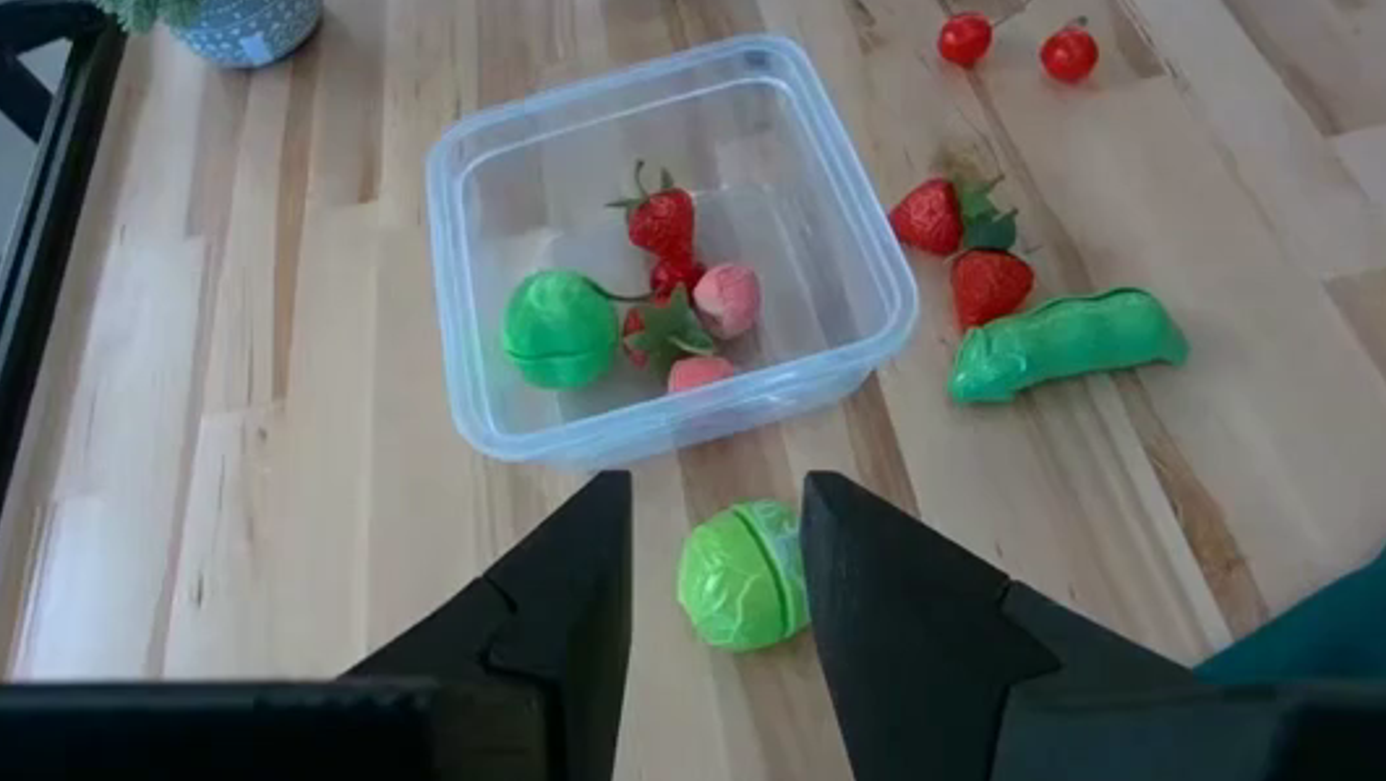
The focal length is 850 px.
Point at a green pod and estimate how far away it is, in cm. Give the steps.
Location: (1068, 346)
Endpoints: (951, 367), (1170, 318)
Apparent span = sqrt((1170 - 951)^2 + (367 - 318)^2) = 224 px
True span: about 8.3 cm
Depth = focal length * true span / apparent span = 850 * 8.3 / 224 = 31.5 cm
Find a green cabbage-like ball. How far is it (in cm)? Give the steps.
Location: (734, 575)
Endpoints: (733, 505), (748, 650)
Apparent span = sqrt((748 - 733)^2 + (650 - 505)^2) = 146 px
True span: about 5.0 cm
Depth = focal length * true span / apparent span = 850 * 5.0 / 146 = 29.1 cm
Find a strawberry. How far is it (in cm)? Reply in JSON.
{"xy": [656, 220], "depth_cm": 37.0}
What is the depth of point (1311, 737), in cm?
3.6
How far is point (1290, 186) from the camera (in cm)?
37.3
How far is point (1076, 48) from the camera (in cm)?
41.1
